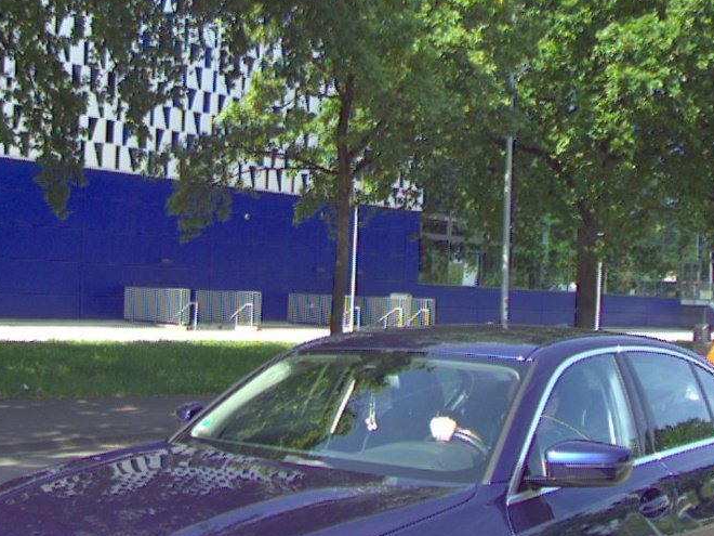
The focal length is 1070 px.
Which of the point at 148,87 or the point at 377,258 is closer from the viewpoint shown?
the point at 148,87

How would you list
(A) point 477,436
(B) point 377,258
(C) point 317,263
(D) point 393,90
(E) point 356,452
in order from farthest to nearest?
(B) point 377,258
(C) point 317,263
(D) point 393,90
(E) point 356,452
(A) point 477,436

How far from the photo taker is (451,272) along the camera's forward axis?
162 feet

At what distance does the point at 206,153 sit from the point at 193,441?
17.5 m

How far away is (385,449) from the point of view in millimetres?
5151

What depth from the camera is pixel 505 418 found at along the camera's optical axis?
379 cm

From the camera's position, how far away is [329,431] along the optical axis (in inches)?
205

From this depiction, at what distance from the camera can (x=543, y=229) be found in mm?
26429

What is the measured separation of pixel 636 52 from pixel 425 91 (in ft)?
27.9

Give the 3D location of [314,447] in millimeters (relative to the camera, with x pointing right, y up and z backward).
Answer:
(-214, -813, -5077)

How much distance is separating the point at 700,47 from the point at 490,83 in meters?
7.49

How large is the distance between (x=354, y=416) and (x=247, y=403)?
800 millimetres

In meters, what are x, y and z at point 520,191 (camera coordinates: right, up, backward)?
(3.92, 1.84, -28.40)

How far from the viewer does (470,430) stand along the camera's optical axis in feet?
14.0

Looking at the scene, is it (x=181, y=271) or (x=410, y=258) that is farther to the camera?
(x=410, y=258)

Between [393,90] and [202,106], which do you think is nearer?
[393,90]

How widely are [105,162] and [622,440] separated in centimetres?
3123

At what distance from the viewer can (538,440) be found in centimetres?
430

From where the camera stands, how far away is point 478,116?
21.9 m

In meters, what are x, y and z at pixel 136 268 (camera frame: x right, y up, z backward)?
(-7.33, 0.04, -35.08)

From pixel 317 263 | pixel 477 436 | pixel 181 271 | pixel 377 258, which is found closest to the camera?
pixel 477 436

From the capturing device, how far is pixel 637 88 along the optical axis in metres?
24.3

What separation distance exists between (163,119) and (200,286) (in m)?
5.71
